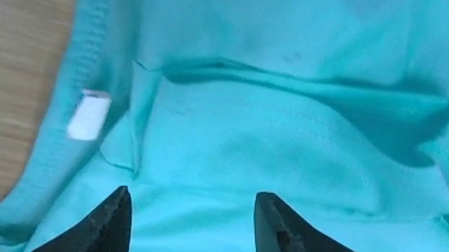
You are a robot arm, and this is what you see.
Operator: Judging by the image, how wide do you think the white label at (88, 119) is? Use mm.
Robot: 13mm
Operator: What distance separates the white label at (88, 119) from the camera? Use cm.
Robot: 20.3cm
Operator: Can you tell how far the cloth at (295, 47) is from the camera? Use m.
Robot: 0.188m
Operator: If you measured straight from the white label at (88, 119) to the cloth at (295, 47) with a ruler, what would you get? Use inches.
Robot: 3.6in
